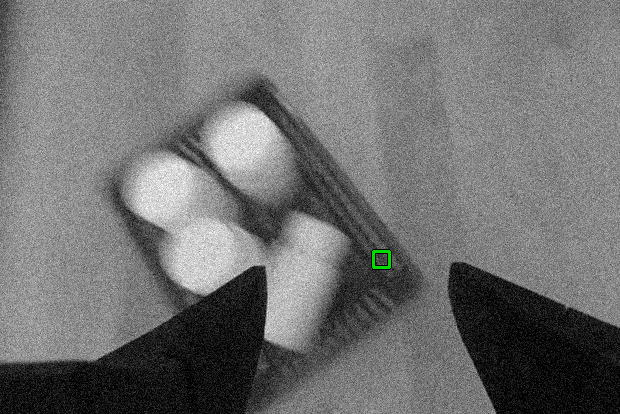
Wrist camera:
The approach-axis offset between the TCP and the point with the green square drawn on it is 9 cm.
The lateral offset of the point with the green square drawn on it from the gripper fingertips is 2 cm right.
